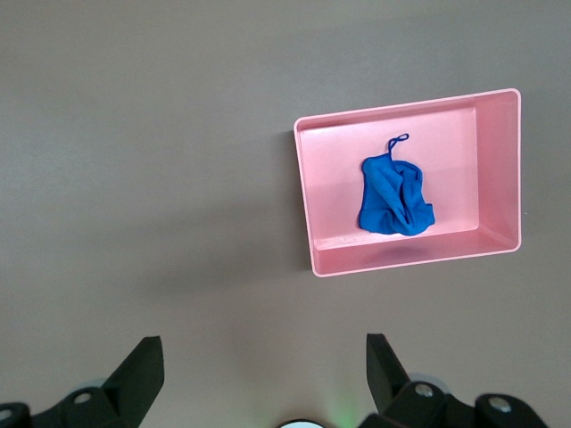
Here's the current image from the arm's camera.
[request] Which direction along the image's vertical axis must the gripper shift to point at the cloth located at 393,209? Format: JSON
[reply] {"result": "up"}
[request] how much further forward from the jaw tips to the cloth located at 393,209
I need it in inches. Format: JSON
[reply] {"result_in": 14.8}
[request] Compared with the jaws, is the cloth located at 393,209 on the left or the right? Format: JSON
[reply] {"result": "right"}
